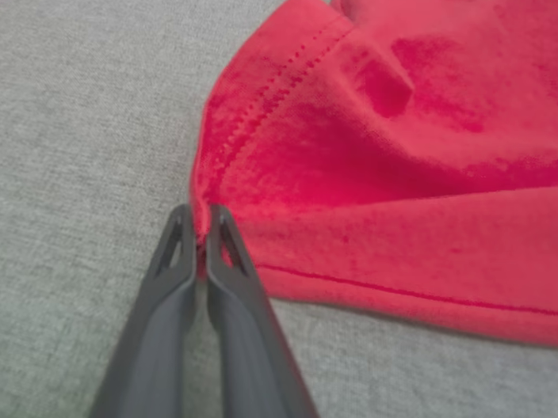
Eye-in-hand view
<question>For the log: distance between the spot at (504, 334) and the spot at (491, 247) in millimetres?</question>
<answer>23 millimetres</answer>
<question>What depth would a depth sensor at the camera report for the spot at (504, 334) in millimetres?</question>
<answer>115 millimetres</answer>
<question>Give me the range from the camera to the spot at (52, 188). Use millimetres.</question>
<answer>107 millimetres</answer>
